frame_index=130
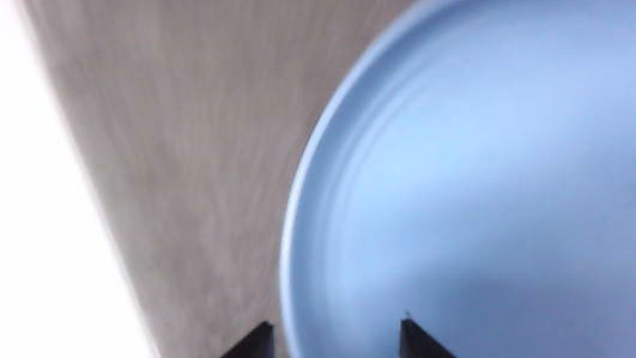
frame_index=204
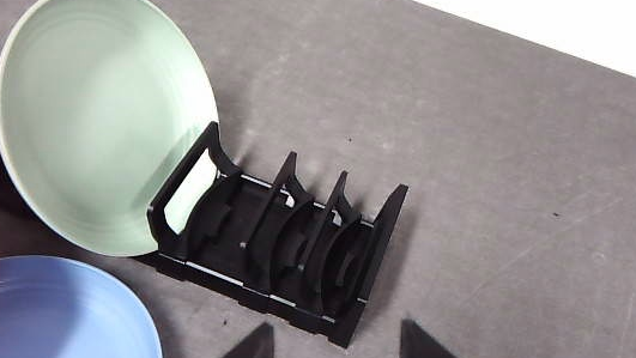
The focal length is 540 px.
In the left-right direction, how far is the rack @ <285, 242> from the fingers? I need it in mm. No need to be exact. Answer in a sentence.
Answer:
It comes to 43 millimeters to the left.
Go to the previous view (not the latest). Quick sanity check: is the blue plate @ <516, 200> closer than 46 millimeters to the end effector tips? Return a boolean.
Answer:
false
